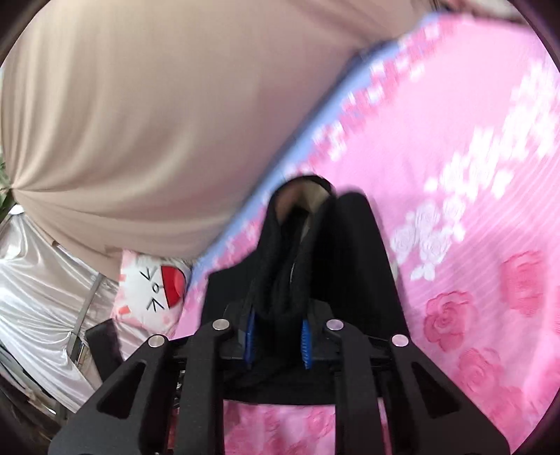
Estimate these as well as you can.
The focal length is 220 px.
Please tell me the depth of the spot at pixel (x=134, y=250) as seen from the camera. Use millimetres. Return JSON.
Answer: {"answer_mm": 713}
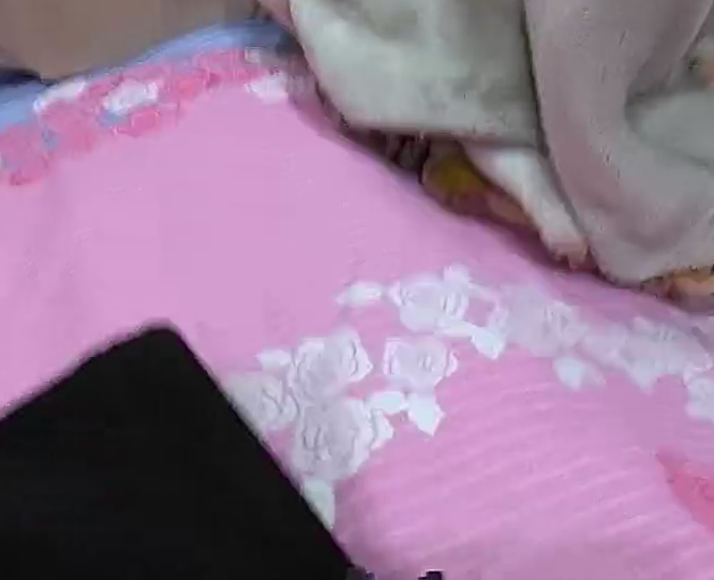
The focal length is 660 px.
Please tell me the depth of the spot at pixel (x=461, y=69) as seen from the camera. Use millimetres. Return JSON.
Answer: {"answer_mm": 220}
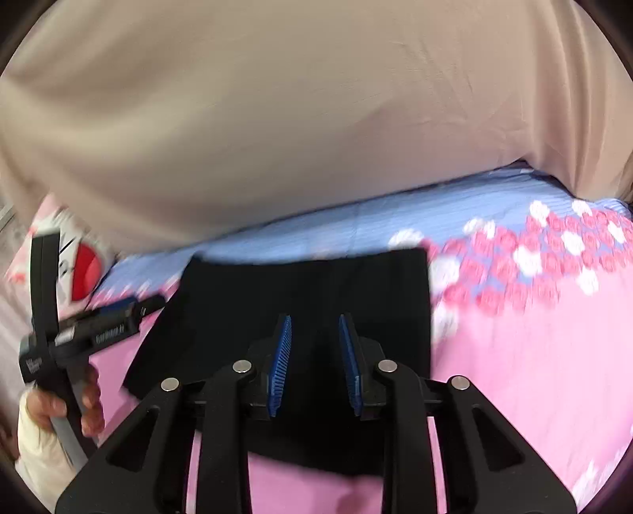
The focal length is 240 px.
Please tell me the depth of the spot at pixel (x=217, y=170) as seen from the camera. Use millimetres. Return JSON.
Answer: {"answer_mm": 227}
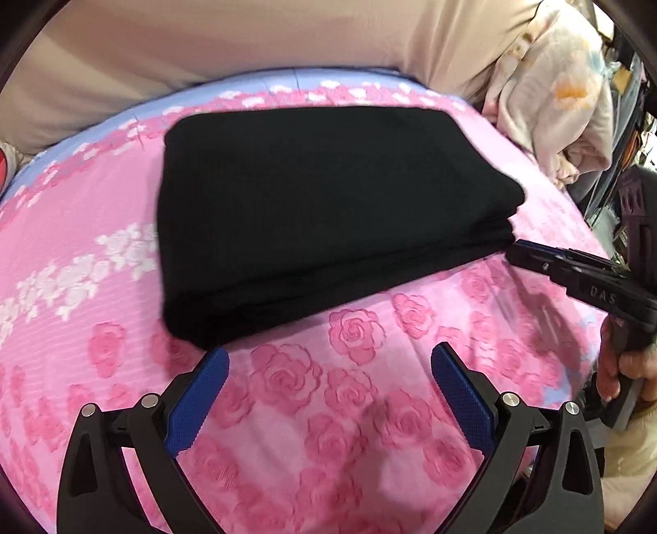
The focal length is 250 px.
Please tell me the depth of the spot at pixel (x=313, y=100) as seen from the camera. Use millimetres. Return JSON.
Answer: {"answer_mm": 294}
